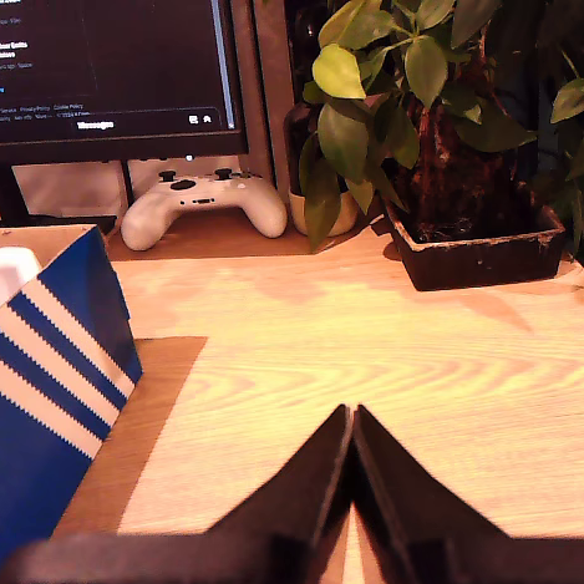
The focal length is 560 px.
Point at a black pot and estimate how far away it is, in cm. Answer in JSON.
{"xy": [480, 249], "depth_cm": 43.2}
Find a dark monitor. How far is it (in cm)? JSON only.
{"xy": [86, 76], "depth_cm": 41.6}
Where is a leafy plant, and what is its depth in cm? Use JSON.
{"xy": [436, 86], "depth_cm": 35.8}
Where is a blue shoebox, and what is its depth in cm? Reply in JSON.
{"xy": [24, 412], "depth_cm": 26.0}
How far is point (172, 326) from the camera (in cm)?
43.0
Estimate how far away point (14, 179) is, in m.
0.557
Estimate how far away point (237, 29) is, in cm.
42.8
